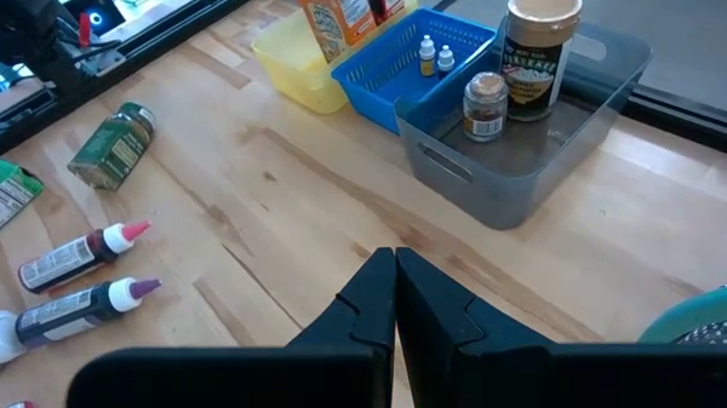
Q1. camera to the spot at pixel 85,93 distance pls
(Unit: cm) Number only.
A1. 59.1

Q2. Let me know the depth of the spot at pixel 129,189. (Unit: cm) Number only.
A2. 46.4

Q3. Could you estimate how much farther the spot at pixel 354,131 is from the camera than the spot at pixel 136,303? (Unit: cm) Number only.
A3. 9.3

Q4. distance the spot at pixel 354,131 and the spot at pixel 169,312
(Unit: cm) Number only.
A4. 26.1

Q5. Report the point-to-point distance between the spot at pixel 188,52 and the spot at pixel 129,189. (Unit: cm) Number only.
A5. 27.7

